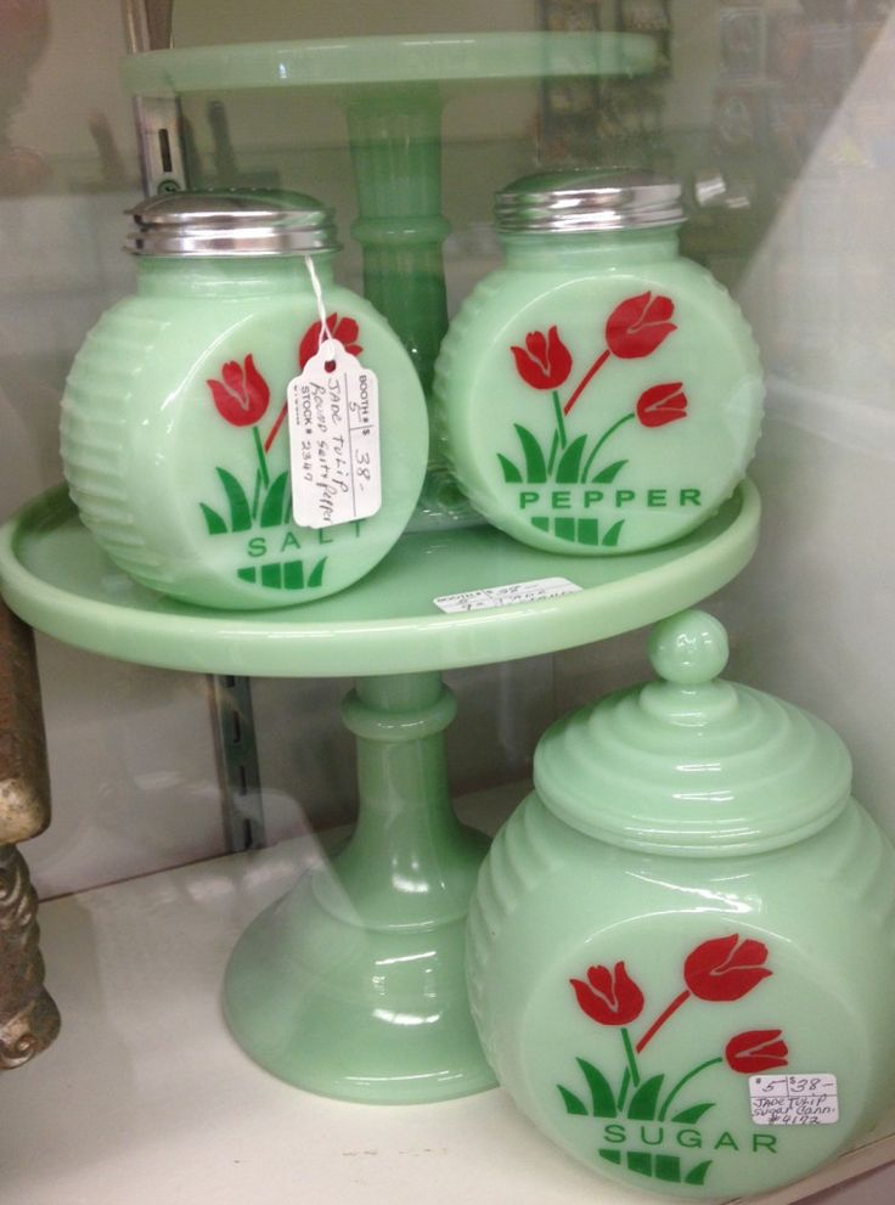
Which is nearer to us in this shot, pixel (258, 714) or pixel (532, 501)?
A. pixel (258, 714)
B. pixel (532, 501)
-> B. pixel (532, 501)
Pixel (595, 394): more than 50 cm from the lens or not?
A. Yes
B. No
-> A. Yes
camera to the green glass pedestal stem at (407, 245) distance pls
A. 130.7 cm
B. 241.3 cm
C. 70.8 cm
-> C. 70.8 cm
